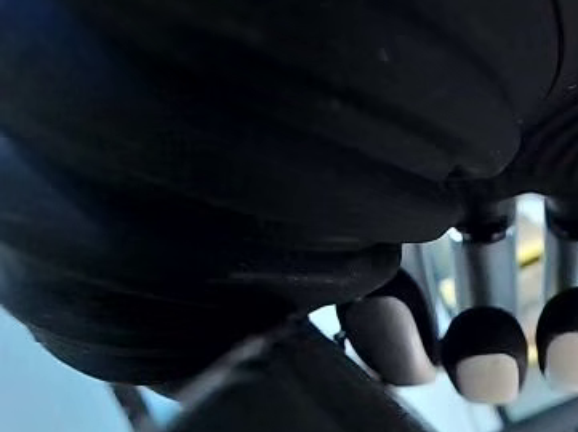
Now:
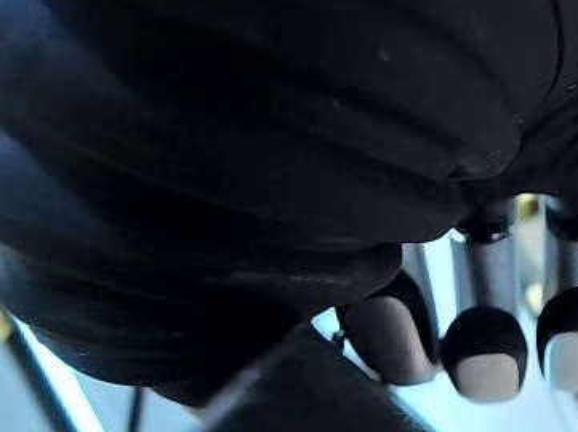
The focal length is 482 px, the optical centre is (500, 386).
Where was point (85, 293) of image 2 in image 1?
on the gripper
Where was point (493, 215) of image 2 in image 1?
on the gripper
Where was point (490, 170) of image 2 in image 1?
on the gripper
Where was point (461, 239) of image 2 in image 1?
on the gripper
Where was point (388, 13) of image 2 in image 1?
on the gripper
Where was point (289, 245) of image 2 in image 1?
on the gripper
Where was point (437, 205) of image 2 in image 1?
on the gripper
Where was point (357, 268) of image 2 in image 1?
on the gripper
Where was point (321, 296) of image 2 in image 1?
on the gripper
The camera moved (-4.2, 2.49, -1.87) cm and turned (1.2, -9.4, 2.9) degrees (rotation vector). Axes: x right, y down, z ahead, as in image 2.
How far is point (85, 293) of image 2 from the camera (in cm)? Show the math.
Match in image 1: it moves with the camera, so can't triangulate
Depth by eye ~ 6.0 cm
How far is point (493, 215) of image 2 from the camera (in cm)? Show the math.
Match in image 1: it moves with the camera, so can't triangulate
Depth by eye ~ 10.9 cm
